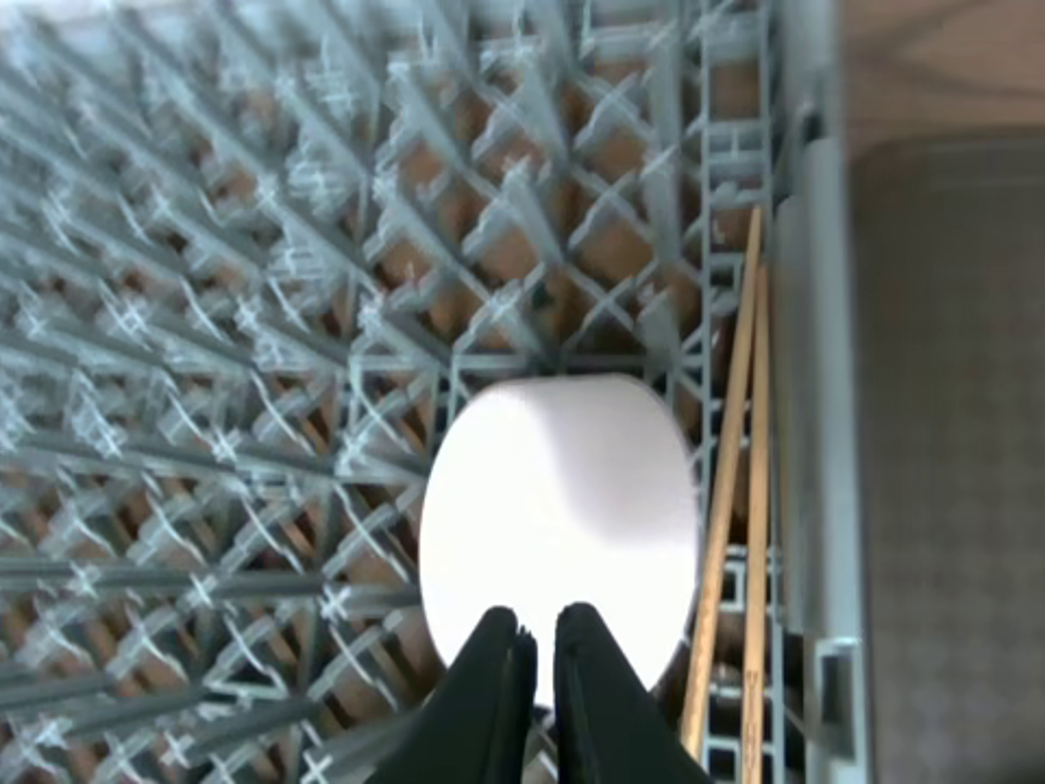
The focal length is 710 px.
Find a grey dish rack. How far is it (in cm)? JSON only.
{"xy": [247, 221], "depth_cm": 38.0}
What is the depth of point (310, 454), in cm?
34.1
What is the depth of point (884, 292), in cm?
30.5
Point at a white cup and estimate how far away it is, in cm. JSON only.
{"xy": [560, 504], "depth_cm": 22.6}
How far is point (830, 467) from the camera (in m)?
0.207
